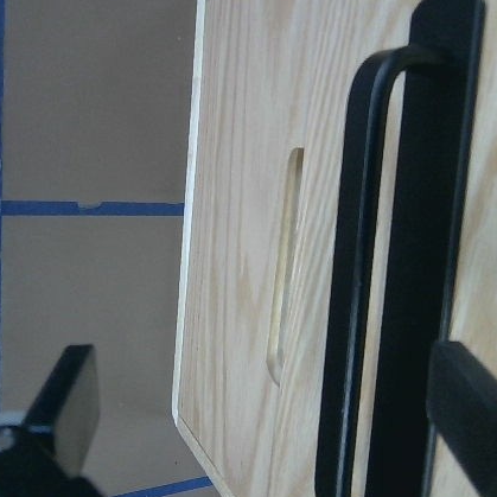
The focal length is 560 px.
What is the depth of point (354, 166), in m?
0.17
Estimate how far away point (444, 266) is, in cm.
18.0
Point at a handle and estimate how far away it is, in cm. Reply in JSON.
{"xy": [440, 56], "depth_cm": 17.7}
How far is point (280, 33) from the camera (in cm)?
28.9
